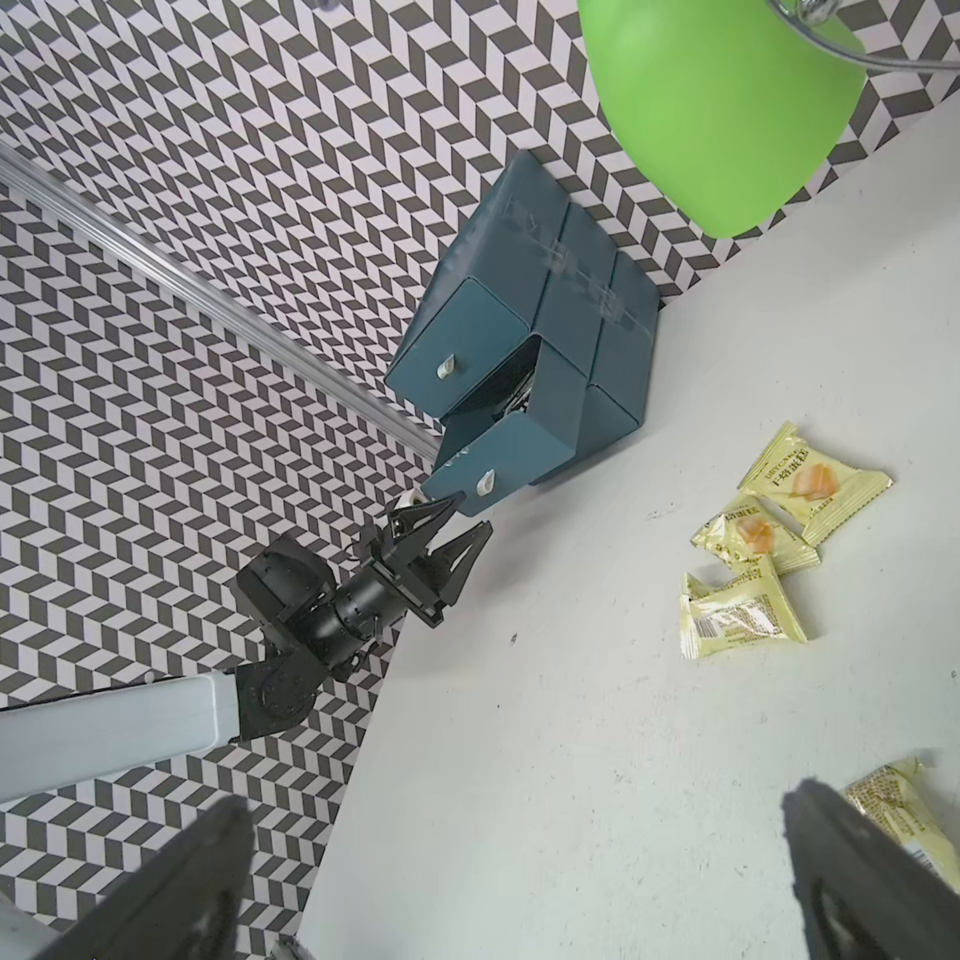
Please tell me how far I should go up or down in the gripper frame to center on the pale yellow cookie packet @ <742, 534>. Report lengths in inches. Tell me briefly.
Move 3.4 in down.
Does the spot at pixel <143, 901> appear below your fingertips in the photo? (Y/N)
Y.
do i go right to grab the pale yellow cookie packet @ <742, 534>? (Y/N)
Y
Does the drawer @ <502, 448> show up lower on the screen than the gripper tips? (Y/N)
N.
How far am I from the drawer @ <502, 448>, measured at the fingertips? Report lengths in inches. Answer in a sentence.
The distance separating the drawer @ <502, 448> from the fingertips is 17.4 in.
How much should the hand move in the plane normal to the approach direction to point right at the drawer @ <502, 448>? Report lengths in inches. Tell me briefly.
You'd move 0.7 in right and 4.1 in down.
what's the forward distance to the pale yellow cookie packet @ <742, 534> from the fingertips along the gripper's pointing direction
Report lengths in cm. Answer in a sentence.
Projected onto the approach axis, the distance from the fingertips to the pale yellow cookie packet @ <742, 534> comes to 23.9 cm.
